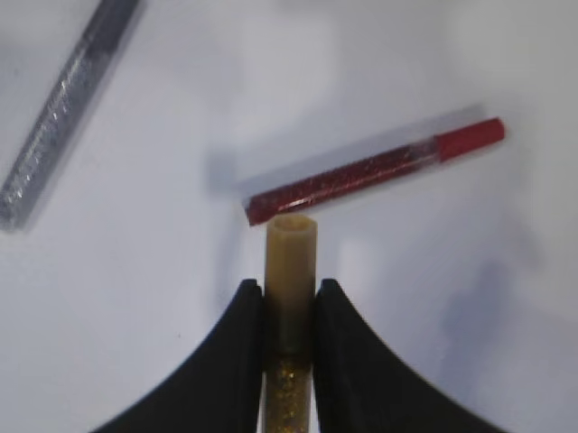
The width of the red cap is 0.011m.
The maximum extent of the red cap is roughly 0.033m.
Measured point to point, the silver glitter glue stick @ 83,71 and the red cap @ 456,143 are 0.181m apart.
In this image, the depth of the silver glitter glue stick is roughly 0.212m.
